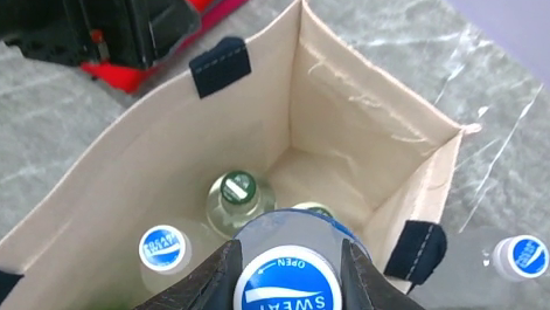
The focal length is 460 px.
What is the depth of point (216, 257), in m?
0.127
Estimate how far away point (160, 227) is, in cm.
29.8
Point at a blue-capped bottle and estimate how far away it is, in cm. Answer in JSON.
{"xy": [164, 248], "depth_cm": 29.4}
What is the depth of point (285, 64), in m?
0.332
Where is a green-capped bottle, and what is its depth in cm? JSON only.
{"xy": [237, 192], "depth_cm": 34.8}
